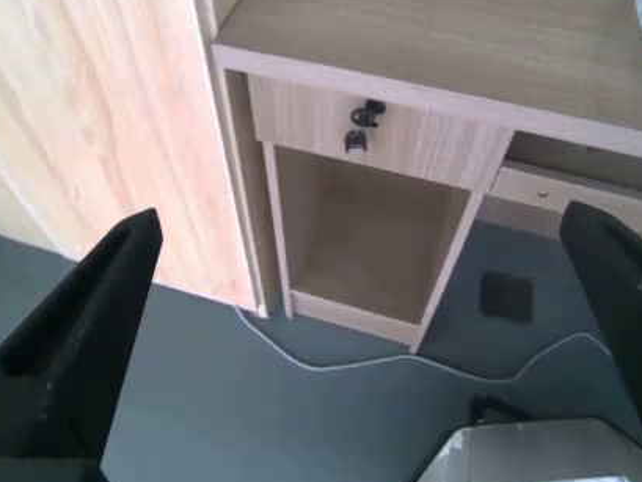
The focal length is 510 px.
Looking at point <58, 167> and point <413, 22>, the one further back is point <58, 167>.
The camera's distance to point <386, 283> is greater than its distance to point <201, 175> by 29.8 centimeters.
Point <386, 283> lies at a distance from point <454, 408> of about 27.7 centimeters.
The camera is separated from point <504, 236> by 123.0 centimeters.
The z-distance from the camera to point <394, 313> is 97.1 centimeters.
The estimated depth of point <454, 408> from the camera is 100.8 centimeters.
